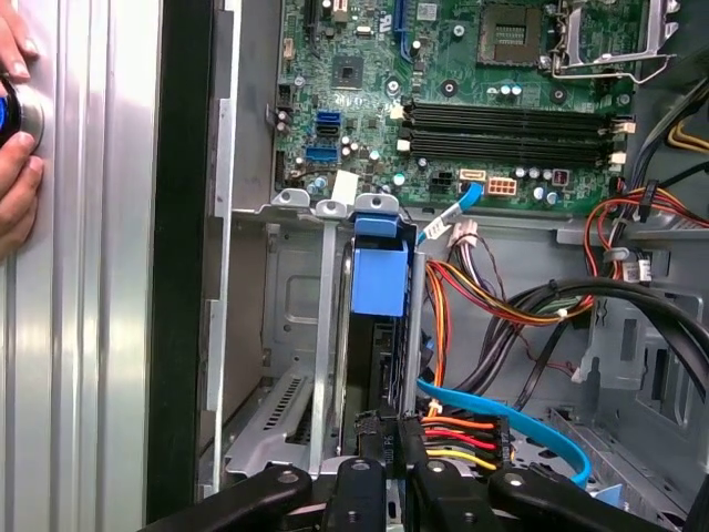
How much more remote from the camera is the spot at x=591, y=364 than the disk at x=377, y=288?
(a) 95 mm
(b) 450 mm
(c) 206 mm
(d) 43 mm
(a)
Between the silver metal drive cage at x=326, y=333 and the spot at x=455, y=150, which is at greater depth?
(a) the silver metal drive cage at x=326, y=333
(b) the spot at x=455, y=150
(b)
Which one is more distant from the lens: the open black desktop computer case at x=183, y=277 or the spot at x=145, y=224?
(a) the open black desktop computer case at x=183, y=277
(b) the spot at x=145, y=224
(b)
